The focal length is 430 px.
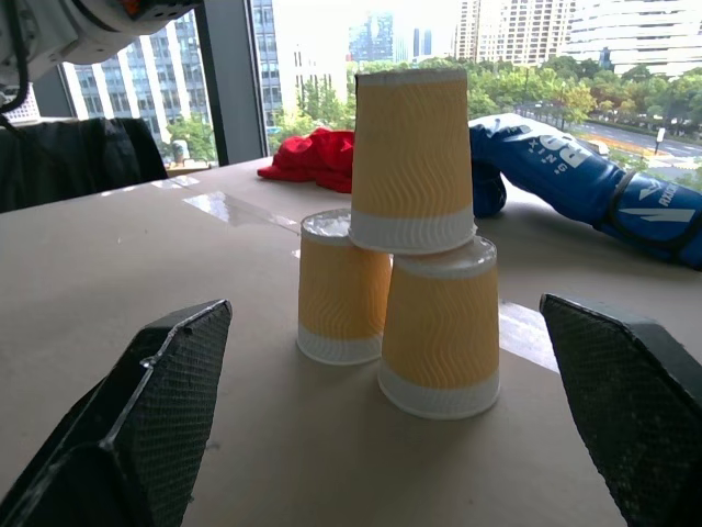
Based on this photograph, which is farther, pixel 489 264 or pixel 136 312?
pixel 136 312

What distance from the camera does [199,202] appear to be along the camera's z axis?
603mm

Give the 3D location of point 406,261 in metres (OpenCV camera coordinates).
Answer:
(0.031, 0.001, 0.215)

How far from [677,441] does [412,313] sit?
15.8cm

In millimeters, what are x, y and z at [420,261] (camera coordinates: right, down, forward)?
(38, 1, 211)

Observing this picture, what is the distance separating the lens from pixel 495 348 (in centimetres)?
23.2

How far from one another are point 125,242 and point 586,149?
486 millimetres

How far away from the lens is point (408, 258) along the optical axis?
0.214m

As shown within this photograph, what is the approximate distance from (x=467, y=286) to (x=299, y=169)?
50.6cm

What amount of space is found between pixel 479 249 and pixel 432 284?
0.034 m

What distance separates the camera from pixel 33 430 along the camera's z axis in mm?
234

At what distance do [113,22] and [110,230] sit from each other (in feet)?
0.955

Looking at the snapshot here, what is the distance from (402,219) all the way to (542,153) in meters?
0.279

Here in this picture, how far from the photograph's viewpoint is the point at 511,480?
188mm

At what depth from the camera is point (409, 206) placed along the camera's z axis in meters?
0.205

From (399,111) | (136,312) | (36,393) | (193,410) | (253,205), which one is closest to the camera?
(193,410)

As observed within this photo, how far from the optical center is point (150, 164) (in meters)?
1.049

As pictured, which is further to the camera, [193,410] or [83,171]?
[83,171]

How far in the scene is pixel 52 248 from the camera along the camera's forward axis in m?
0.464

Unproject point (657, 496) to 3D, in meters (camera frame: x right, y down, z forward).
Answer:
(0.047, 0.035, 0.064)

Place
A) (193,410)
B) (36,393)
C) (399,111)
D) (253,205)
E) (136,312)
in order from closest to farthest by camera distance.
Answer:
(193,410) → (399,111) → (36,393) → (136,312) → (253,205)

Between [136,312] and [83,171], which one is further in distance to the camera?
[83,171]

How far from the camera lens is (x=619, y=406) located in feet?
0.240
